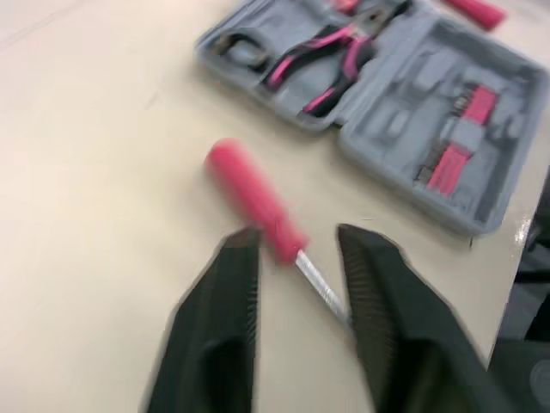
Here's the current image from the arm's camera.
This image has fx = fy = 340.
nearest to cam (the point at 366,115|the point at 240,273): the point at 240,273
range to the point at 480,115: 11 inches
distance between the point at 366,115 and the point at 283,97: 3 inches
